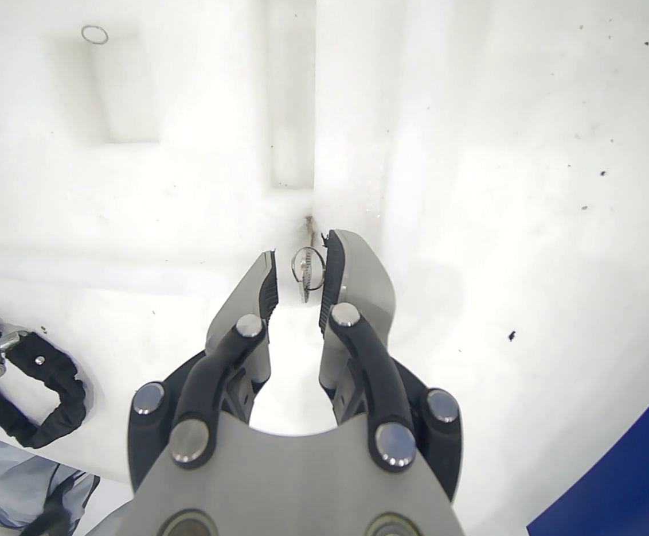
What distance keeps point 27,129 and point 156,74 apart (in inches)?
3.32

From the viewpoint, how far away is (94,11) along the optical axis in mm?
95

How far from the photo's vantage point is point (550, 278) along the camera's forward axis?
17.3cm

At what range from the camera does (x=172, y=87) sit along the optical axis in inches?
4.29

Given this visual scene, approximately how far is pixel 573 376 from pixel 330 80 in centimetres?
26.2

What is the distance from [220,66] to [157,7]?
0.113 ft

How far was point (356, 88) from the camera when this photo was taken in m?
0.104

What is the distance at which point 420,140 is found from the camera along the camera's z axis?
116 mm

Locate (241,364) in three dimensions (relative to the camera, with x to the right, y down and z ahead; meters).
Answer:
(-0.023, 0.026, 0.075)

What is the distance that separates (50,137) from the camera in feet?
0.396

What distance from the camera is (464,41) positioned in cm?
12.0

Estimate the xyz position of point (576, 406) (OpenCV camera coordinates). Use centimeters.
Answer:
(20.2, 11.1, 22.1)

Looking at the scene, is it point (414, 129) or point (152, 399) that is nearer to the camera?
point (152, 399)

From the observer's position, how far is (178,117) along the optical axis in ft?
0.375

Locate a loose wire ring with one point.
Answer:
(94, 35)

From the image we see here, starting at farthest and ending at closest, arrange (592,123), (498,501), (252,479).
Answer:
1. (498,501)
2. (592,123)
3. (252,479)

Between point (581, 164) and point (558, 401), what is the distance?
0.605 ft

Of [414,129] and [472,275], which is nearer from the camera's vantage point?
[414,129]
